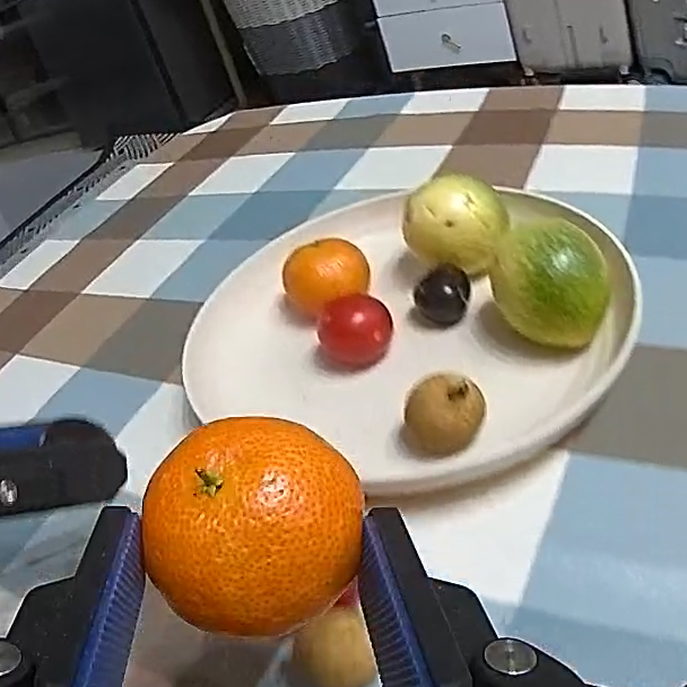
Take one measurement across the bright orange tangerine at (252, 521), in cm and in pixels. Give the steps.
True size ≈ 3.9 cm
Edge pixels: (244, 636), (260, 417)
Size in pixels = sqrt((260 - 244)^2 + (636 - 417)^2) = 220 px
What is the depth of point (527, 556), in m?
0.205
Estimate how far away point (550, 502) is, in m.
0.218
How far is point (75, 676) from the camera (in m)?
0.074
